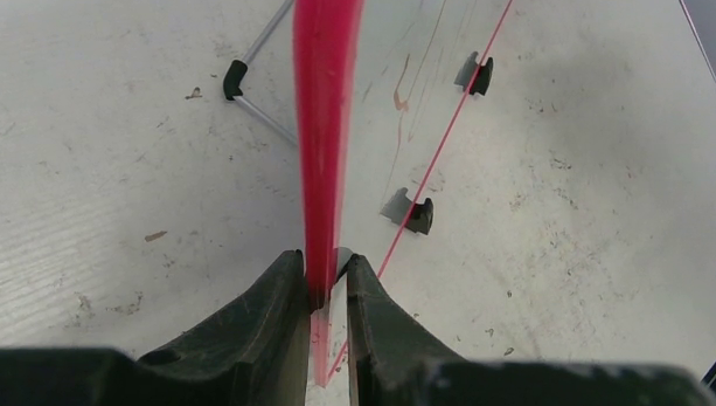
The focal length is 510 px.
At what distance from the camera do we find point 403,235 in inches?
14.53

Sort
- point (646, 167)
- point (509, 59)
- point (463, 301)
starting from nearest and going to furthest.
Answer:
1. point (463, 301)
2. point (509, 59)
3. point (646, 167)

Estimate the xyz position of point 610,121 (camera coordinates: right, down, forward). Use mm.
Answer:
(260, -84, 527)

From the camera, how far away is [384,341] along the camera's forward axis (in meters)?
0.083

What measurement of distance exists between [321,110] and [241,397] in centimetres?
5.4

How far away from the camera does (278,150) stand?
0.332 meters

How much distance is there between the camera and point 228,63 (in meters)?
0.327

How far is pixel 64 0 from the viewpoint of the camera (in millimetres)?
284

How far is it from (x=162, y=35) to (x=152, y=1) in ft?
0.075

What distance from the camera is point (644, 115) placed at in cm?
56.3

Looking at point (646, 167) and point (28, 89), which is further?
point (646, 167)

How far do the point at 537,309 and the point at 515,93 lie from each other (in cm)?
19.2

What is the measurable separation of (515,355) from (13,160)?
1.196ft

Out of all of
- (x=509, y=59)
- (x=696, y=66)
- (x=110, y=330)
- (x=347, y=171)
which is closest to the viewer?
(x=110, y=330)

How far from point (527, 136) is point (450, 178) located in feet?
0.344

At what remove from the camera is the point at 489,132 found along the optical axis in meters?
0.435

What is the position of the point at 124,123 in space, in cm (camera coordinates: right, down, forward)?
(-13.5, -4.6, 28.6)

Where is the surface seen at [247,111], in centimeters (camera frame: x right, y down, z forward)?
(-7.2, -5.9, 32.6)

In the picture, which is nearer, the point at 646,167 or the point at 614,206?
the point at 614,206

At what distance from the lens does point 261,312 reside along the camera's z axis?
0.311 feet

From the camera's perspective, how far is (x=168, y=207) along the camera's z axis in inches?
11.41

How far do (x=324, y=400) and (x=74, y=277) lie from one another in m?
0.162

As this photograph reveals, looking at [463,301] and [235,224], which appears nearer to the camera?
[235,224]
